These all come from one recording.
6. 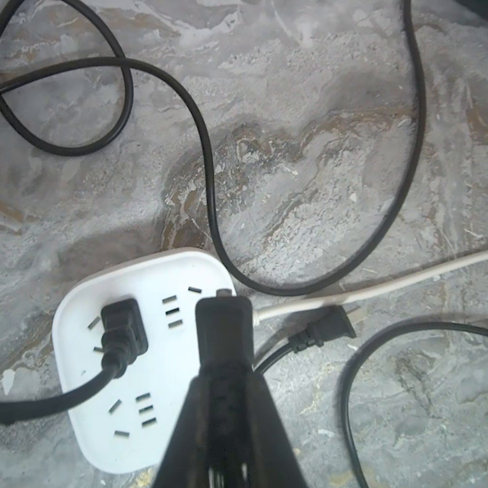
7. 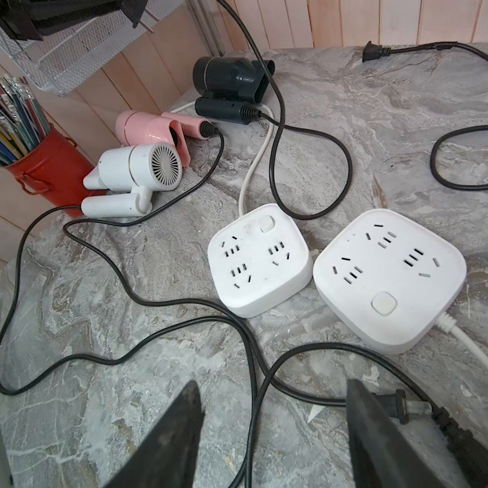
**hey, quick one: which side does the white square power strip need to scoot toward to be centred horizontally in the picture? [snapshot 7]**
left

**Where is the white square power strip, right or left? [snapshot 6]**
left

